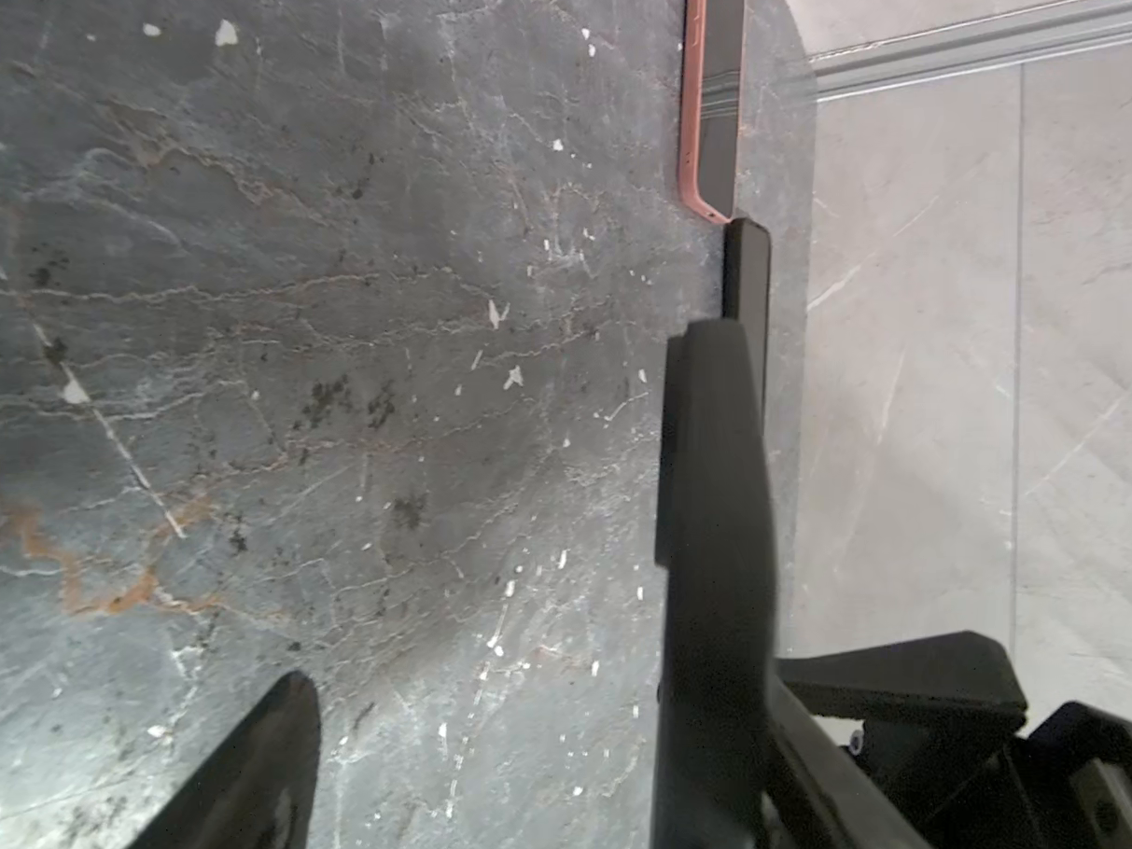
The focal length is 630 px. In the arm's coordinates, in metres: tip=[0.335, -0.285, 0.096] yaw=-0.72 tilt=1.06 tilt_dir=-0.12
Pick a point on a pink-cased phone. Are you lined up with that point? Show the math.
Pink-cased phone: at (711, 76)
Going straight down, the gripper lands at: (223, 609)
Offset right in the picture ≈ 0.275 m
Offset up in the picture ≈ 0.216 m
Picture right, in the arm's axes = (cos(yaw), sin(yaw)) = (cos(-0.72), sin(-0.72)) = (0.752, -0.659)
Picture up, in the arm's axes = (-sin(yaw), cos(yaw)) = (0.659, 0.752)
Move = offset right × picture right + offset up × picture up = 0.275 × (0.752, -0.659) + 0.216 × (0.659, 0.752) = (0.349, -0.019) m
New position = tip + move = (0.335, -0.285) + (0.349, -0.019) = (0.684, -0.304) m
Distance to move = √(0.349² + (-0.019)²) = 0.350 m
Lined up (within 0.02 m)? 0.350 ≥ 0.02, so no
